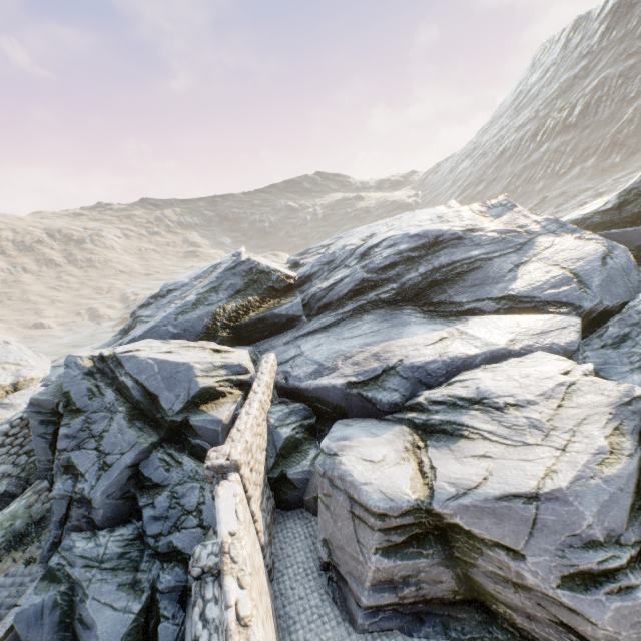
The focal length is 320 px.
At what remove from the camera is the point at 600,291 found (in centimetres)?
1063

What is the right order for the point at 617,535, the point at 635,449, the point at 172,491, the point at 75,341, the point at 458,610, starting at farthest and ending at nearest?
the point at 75,341
the point at 172,491
the point at 458,610
the point at 635,449
the point at 617,535

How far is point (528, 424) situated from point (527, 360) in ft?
9.22

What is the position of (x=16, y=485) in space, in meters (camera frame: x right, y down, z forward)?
(-9.80, 5.31, 10.34)

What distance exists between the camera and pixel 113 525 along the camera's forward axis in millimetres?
7855

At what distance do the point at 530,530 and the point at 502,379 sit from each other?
3.62 meters

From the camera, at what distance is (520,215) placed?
15.7 metres

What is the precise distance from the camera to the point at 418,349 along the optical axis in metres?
10.2

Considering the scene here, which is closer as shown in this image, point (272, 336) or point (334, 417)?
point (334, 417)

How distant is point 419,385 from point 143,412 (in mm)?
7987

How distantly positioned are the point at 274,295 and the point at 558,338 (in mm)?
12106

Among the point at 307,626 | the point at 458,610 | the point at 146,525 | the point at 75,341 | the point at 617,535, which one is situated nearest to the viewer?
the point at 617,535

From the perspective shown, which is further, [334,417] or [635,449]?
[334,417]

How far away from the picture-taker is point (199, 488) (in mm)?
8133

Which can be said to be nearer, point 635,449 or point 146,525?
point 635,449

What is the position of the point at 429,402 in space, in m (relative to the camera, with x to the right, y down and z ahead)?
(2.77, 2.08, 8.18)

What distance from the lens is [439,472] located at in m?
6.09

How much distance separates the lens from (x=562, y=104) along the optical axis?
7594 cm

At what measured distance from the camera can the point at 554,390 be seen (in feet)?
21.6

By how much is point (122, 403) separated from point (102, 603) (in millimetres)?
4508

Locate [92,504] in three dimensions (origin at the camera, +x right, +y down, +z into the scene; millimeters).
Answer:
(-5471, 4413, 7695)

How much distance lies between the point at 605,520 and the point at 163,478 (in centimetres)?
888

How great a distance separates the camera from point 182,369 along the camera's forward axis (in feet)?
32.2
